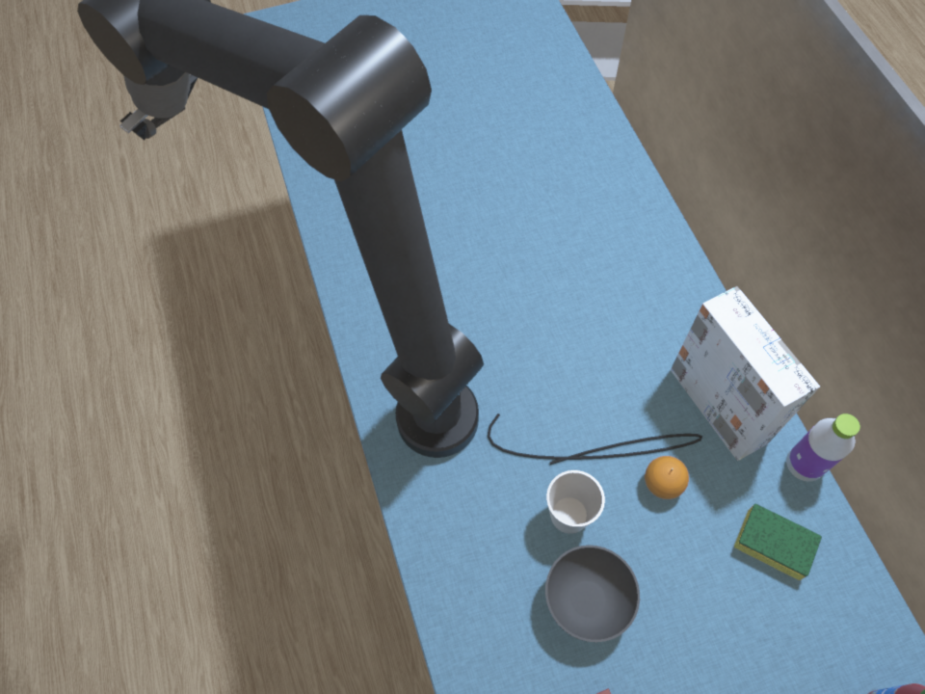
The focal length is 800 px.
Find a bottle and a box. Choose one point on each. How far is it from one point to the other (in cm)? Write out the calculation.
Bottle: pixel (823, 447), depth ≈ 106.2 cm
Box: pixel (741, 373), depth ≈ 104.8 cm
Difference in the image plane ≈ 15.1 cm
Depth difference = 106.2 - 104.8 = 1.4 cm
Distance = sqrt(difference in the image plane^2 + depth difference^2) = sqrt(15.1^2 + 1.4^2) = 15.2 cm
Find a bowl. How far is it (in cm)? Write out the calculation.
Position in the image: (593, 594)
Edges: (592, 546), (592, 641)
Size in the image = 641 - 546 = 95 px
Actual size ≈ 12.1 cm
Depth = focal length * actual size / size in the image = 800 * 12.1 / 95 = 101.9 cm
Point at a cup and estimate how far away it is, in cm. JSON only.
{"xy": [574, 500], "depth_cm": 114.2}
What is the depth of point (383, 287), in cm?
84.9
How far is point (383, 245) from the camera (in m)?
0.783
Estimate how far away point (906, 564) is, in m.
1.543
